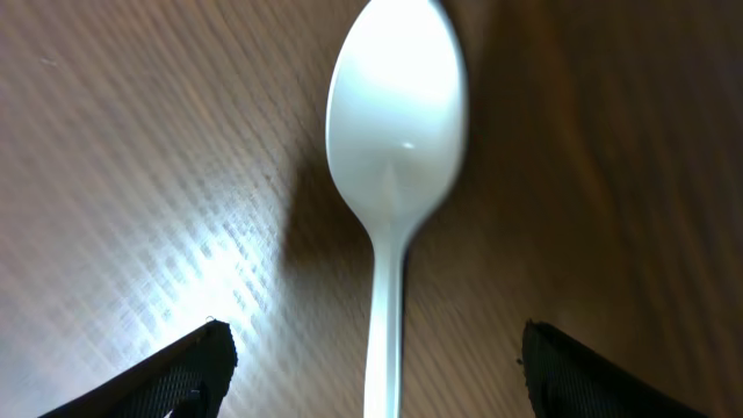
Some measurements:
How far does the hand have to reach forward to get level with the spoon, in centimetres? Answer in JSON.
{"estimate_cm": 4.1}
Sighting down the gripper, is the spoon within 3 centimeters of that line? Answer in JSON.
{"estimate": false}
